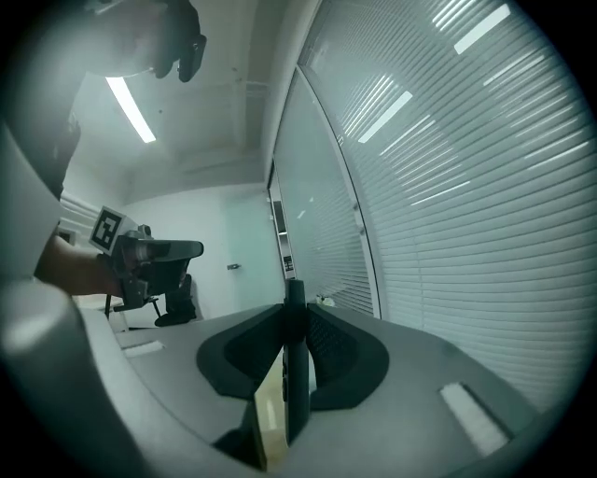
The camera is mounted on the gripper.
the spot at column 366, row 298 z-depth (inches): 21.6
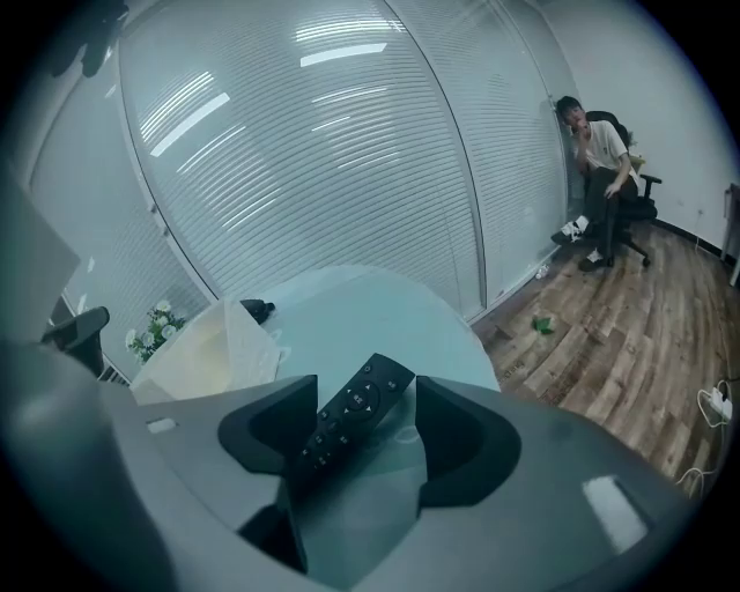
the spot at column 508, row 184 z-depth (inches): 24.7
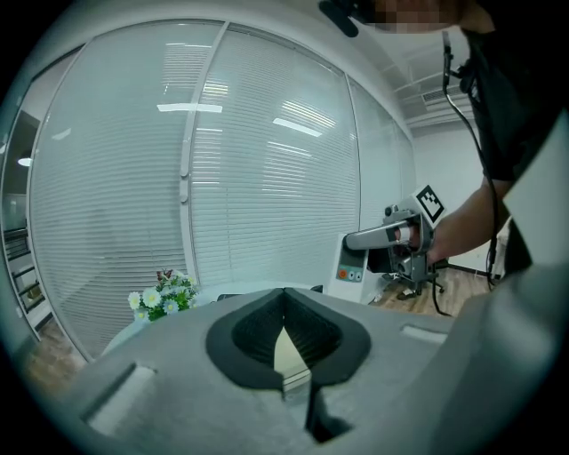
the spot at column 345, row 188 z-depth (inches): 33.6
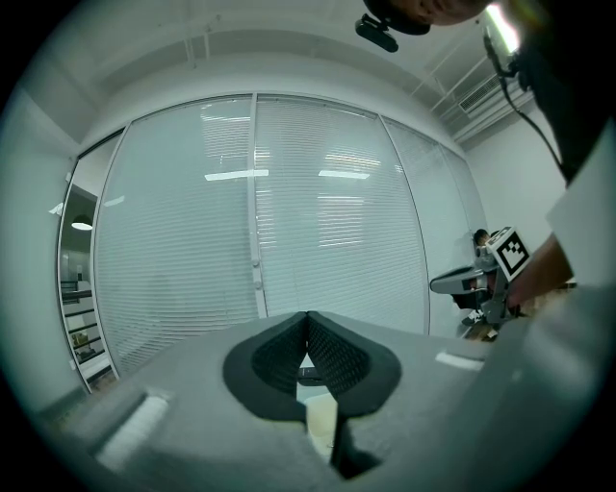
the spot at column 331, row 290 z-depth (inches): 27.5
